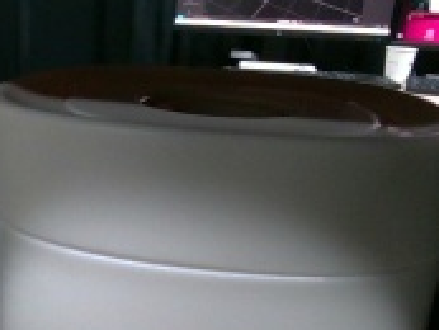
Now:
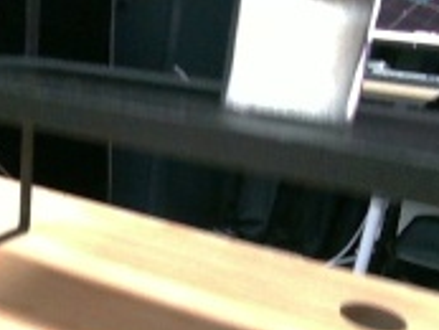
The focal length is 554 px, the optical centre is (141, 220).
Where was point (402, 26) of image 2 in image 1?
[264, 14]
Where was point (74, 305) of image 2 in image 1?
out of view
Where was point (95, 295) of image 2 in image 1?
out of view
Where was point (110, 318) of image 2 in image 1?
out of view
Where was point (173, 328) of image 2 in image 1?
out of view
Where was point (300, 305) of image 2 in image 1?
out of view
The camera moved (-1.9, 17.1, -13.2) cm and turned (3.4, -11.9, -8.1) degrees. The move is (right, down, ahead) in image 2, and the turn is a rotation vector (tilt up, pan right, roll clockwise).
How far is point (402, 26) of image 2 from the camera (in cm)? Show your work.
In image 1: (264, 14)
Lens distortion: small
Without the rotation = (264, 14) rotated by (-3.4, 11.9, 8.1) degrees = (416, 65)
Disparity in y = 65 - 26 = 39 px
Pixels from centre = 65 - 220 = -155 px
Depth = (focal length × move down - pixels from centre × move ahead) / disparity = (554 × 17.1 - (-155) × (-13.2)) / 39 = (9473.4 - 2046) / 39 = 7427.4 / 39 = 190.4 cm
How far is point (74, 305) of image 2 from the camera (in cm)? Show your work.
In image 1: out of view, so can't triangulate
Depth by eye ≈ 42.1 cm
